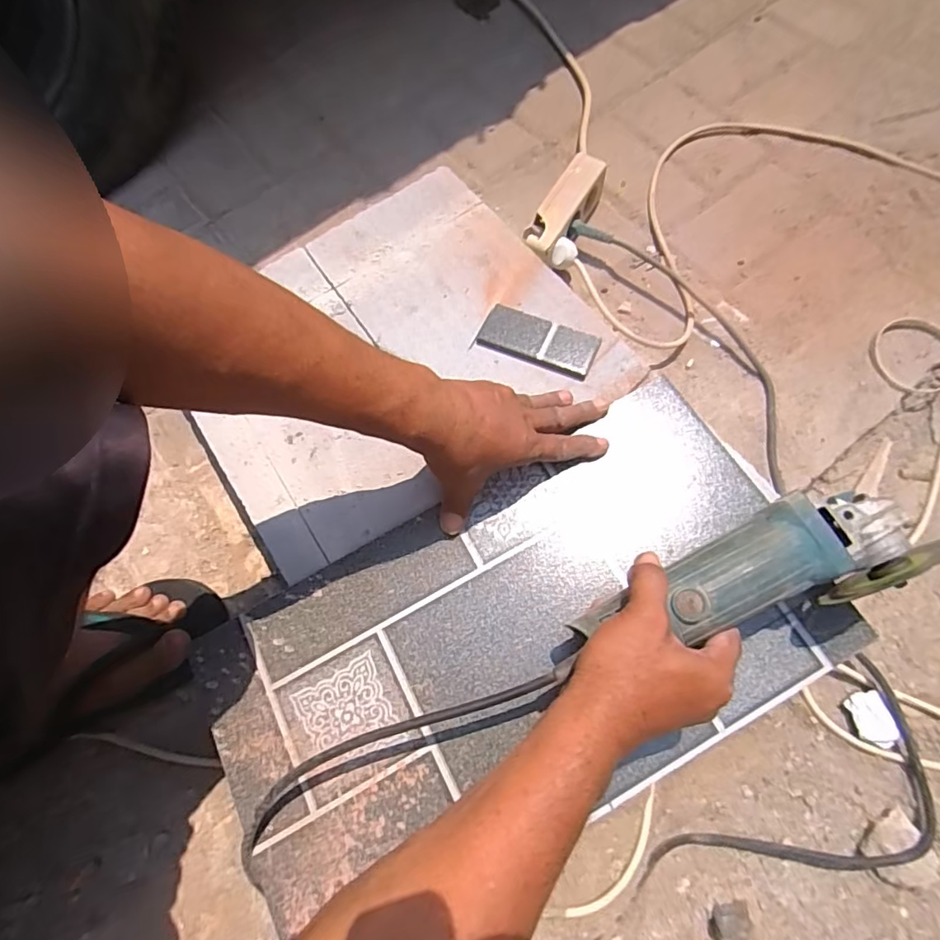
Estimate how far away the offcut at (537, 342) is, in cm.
55.7
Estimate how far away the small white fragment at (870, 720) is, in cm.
49.4
